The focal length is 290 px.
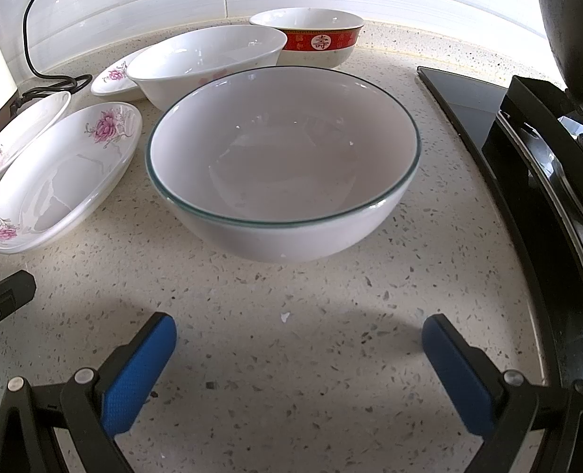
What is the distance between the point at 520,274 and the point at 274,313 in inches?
5.20

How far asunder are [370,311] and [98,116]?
227mm

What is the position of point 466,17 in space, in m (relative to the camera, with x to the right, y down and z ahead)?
(0.205, -0.261, 0.223)

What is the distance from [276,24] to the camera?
210 millimetres

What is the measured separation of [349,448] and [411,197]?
128 millimetres

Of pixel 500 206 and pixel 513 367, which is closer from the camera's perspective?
pixel 513 367

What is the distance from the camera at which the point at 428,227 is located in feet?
0.456

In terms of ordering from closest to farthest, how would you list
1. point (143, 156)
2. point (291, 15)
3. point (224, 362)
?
point (224, 362) → point (143, 156) → point (291, 15)

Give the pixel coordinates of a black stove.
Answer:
(568, 185)

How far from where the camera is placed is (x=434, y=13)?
0.231 metres

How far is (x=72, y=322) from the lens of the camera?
4.22 inches

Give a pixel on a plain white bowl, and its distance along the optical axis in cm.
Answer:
[208, 60], 17.8 cm

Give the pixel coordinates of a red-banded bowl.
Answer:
(309,36)

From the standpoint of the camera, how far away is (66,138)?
0.171m

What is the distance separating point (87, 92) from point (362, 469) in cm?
41.9

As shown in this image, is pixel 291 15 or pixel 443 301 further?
pixel 291 15

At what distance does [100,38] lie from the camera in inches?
10.39

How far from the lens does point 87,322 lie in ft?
0.354

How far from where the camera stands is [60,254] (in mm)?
129

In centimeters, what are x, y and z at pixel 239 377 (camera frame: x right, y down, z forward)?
(-2.0, 5.2, 9.8)
